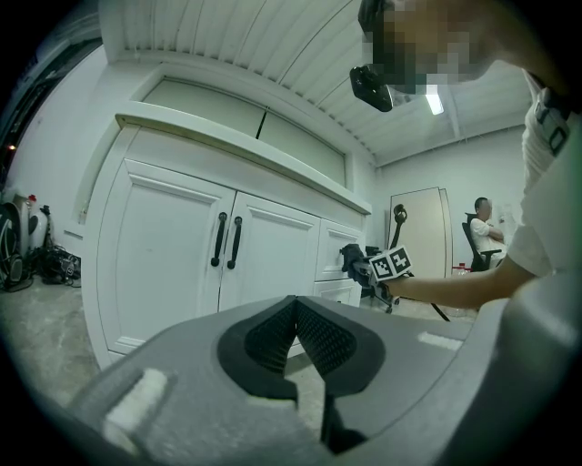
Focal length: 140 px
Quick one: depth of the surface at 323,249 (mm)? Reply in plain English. Close to 469 mm.
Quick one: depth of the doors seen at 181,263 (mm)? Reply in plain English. Close to 235 mm.
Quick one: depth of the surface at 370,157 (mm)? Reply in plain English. Close to 2635 mm.
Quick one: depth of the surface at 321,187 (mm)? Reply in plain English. Close to 453 mm.
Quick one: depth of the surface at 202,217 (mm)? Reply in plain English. Close to 268 mm.
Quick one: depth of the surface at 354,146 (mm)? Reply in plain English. Close to 2316 mm.
